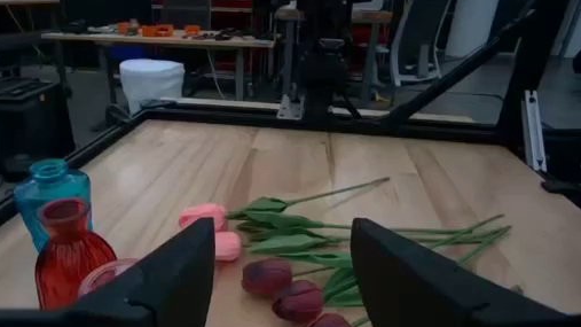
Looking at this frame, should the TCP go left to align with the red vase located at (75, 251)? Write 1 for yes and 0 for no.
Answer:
1
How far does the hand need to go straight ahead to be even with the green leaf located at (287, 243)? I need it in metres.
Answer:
0.266 m
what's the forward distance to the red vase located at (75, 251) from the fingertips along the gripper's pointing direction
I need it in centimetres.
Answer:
14.3 cm
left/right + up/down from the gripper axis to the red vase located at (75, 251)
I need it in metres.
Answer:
left: 0.145 m / down: 0.094 m
